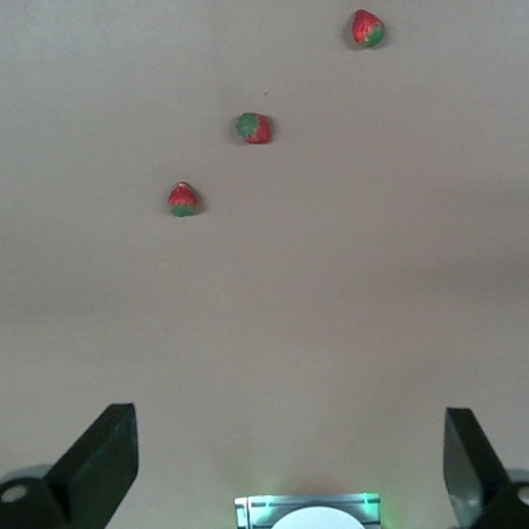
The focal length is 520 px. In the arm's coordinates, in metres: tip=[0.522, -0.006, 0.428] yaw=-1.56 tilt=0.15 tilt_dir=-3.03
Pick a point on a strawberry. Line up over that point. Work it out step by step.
Strawberry: pixel (367, 23)
Going straight down, the gripper lands at: (310, 180)
Offset right in the picture ≈ 0.060 m
Offset up in the picture ≈ 0.160 m
Picture right, in the arm's axes = (cos(yaw), sin(yaw)) = (cos(-1.56), sin(-1.56)) = (0.011, -1.000)
Picture up, in the arm's axes = (-sin(yaw), cos(yaw)) = (1.000, 0.011)
Move = offset right × picture right + offset up × picture up = 0.060 × (0.011, -1.000) + 0.160 × (1.000, 0.011) = (0.161, -0.058) m
Target = tip + move = (0.522, -0.006) + (0.161, -0.058) = (0.683, -0.064) m
Distance to move = √(0.161² + (-0.058)²) = 0.171 m
Lined up before moving (within 0.02 m)? 0.171 ≥ 0.02, so no
